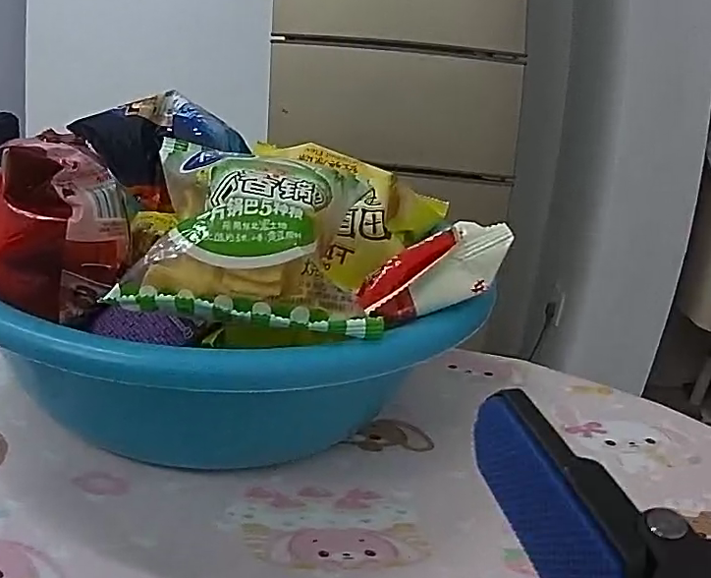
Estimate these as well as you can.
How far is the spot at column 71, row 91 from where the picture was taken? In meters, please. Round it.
~1.67m.
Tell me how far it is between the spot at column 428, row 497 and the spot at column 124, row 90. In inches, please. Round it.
~67in.
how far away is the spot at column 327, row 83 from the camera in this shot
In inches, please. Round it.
~45in.
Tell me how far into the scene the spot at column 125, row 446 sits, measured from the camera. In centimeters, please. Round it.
~27cm.
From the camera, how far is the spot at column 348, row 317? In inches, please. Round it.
~10in.
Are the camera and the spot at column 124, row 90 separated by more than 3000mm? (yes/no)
No.
